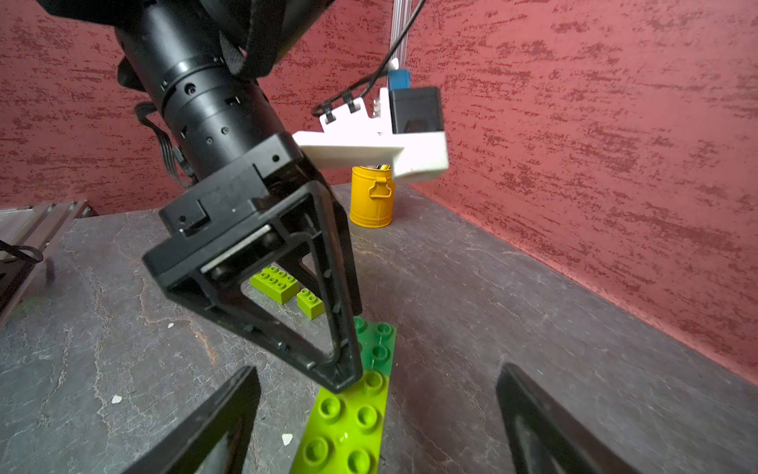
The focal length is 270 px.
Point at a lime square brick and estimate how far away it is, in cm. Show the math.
Position in the image: (309, 305)
Edges: (299, 292), (320, 314)
Span in pixels = √((320 − 299)² + (314 − 292)²) = 30 px
True span ≈ 3.7 cm
Depth = focal length × true span / span in pixels = 270 × 3.7 / 30 = 33.3 cm
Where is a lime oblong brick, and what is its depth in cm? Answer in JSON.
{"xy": [272, 282], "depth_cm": 35.0}
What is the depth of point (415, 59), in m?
0.704
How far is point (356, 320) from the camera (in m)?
0.155
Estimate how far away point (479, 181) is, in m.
0.603
